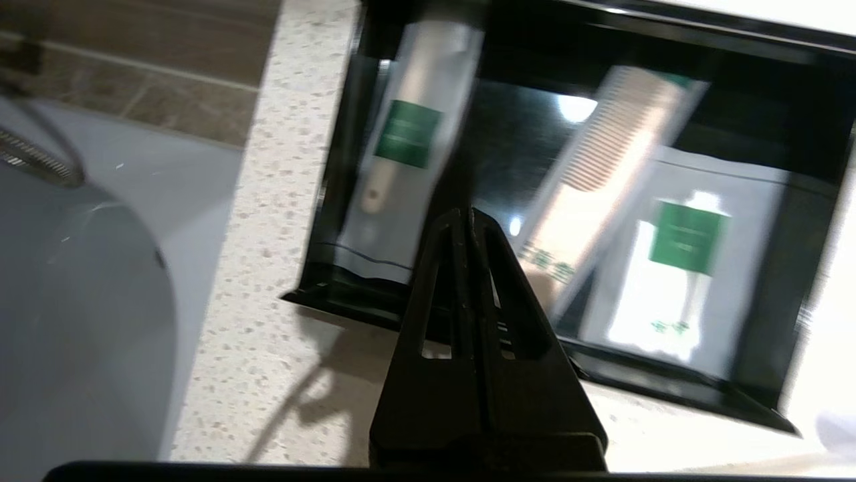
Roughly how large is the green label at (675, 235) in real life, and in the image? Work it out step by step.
Physical size: about 2.7 cm
Opposite edges: (654, 230), (715, 245)
Apparent size = sqrt((715 - 654)^2 + (245 - 230)^2) = 63 px
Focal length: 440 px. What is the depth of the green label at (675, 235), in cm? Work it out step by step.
Distance = focal length * physical size / apparent size = 440 * 2.7 / 63 = 18.9 cm
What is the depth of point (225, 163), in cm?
49.8
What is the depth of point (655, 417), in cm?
21.7
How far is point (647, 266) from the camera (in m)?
0.201
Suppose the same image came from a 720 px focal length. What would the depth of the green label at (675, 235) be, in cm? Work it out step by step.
Distance = focal length * physical size / apparent size = 720 * 2.7 / 63 = 30.9 cm
